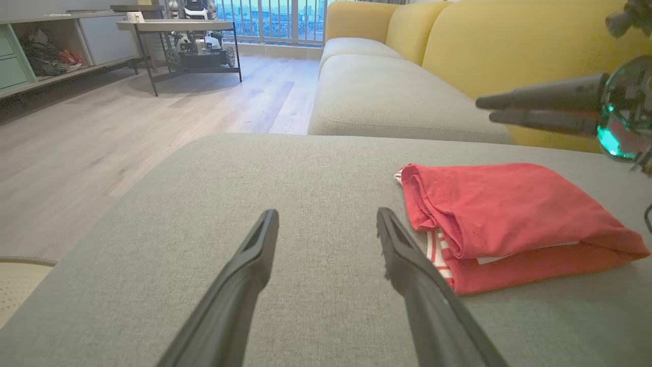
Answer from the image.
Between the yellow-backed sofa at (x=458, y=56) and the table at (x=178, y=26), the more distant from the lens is the table.
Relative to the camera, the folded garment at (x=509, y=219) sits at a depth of 21.6cm.
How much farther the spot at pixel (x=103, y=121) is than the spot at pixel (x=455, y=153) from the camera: 96.0cm.
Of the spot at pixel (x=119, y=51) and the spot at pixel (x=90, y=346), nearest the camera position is the spot at pixel (x=90, y=346).
